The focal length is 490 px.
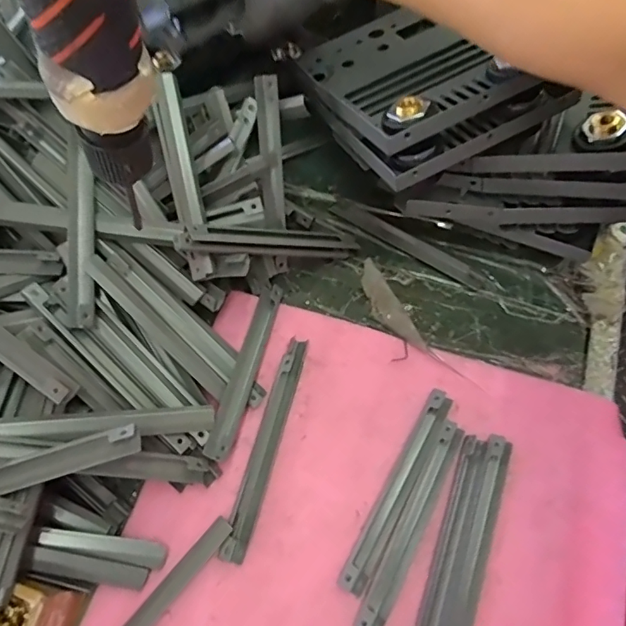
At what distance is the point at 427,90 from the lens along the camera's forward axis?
1.228 feet

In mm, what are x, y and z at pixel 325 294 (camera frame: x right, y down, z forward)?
(10, -15, 412)

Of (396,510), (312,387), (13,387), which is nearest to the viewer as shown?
(13,387)

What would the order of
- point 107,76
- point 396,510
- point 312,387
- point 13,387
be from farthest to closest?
point 312,387 > point 396,510 > point 13,387 > point 107,76

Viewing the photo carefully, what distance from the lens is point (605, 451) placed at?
34.0 cm

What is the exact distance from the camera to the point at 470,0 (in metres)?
0.30

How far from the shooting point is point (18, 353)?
300 mm

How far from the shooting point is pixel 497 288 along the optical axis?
40.8 centimetres

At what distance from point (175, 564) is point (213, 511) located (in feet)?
0.13

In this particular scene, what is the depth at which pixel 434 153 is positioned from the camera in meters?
0.36

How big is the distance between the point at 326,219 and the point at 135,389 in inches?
8.73

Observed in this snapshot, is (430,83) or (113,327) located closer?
(113,327)

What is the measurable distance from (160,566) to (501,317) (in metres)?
0.31

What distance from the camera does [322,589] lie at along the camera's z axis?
1.010ft

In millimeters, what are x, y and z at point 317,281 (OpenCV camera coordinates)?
(3, -26, 417)

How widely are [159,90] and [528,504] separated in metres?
0.39

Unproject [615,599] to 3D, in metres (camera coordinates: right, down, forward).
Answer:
(0.186, 0.176, 0.300)

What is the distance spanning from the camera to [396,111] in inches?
13.63

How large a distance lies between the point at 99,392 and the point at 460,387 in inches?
10.02

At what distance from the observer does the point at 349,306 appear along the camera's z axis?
408 millimetres

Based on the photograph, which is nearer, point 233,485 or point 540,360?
point 233,485

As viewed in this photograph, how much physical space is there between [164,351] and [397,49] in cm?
32.2
